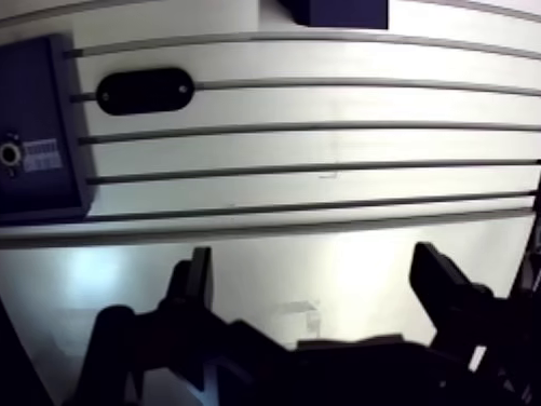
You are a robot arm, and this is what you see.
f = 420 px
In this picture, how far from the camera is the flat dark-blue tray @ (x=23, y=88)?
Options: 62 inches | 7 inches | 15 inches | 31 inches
15 inches
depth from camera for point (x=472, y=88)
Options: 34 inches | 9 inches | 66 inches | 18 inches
18 inches
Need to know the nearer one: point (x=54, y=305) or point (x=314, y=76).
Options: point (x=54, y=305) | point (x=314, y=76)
point (x=314, y=76)
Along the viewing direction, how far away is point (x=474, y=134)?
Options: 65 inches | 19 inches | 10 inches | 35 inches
19 inches
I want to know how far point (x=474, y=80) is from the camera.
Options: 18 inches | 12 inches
18 inches
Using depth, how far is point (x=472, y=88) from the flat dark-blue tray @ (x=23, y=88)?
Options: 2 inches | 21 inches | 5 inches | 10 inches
21 inches
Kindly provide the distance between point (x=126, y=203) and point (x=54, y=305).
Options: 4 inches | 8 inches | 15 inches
8 inches
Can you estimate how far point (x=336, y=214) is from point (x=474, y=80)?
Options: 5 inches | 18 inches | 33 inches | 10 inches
10 inches
